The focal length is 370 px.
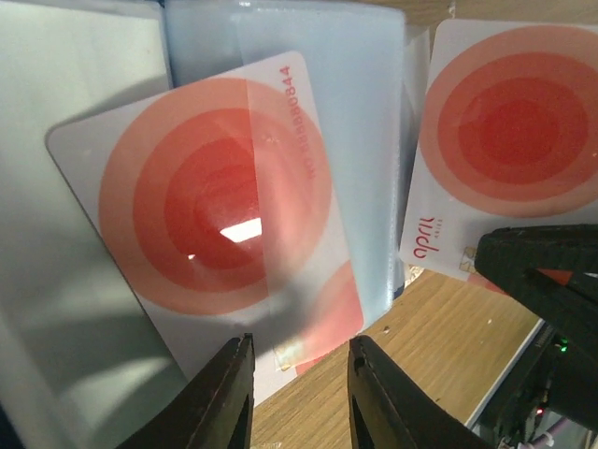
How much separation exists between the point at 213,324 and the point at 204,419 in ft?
0.10

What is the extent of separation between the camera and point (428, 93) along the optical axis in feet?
0.35

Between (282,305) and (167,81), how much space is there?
0.06 meters

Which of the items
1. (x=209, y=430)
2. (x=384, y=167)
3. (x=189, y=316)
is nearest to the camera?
(x=209, y=430)

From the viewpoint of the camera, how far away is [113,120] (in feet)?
0.22

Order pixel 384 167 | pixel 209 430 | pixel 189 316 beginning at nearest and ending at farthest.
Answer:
pixel 209 430, pixel 189 316, pixel 384 167

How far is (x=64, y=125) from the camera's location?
0.07 metres

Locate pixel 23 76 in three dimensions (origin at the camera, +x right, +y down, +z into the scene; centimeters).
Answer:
(-4.8, -2.6, 6.3)

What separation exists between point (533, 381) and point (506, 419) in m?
0.05

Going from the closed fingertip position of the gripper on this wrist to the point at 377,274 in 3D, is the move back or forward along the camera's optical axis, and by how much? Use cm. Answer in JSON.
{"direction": "forward", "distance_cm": 2.7}

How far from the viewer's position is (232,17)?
0.239 feet

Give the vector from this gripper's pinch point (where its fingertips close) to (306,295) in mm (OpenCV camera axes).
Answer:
(2, -16, 8)

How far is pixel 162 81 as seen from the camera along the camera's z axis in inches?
2.88

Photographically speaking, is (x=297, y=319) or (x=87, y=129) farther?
(x=297, y=319)

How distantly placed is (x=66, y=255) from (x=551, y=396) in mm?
354

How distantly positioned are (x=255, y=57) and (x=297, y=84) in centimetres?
1.1

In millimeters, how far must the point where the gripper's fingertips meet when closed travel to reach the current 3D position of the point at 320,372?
43

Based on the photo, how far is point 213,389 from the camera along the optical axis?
67mm

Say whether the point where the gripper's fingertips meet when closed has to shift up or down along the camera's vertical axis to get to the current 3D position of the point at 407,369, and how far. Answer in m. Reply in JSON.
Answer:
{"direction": "down", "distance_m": 0.033}

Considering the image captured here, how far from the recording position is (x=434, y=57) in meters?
0.10

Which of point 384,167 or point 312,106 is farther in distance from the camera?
point 384,167

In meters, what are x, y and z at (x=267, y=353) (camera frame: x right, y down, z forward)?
(-0.008, 0.034, 0.099)

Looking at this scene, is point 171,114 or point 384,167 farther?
point 384,167

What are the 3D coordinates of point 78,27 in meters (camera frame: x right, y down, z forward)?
(-0.040, -0.037, 0.067)

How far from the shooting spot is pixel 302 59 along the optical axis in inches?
3.24

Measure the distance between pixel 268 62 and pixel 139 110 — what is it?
28 millimetres

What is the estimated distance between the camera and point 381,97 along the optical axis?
4.05 inches
